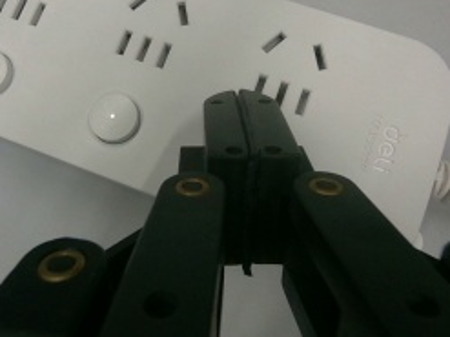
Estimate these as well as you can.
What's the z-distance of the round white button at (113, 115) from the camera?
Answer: roughly 4.5 in
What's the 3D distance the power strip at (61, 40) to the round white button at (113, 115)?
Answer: roughly 1.2 in
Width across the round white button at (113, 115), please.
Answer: roughly 0.6 in
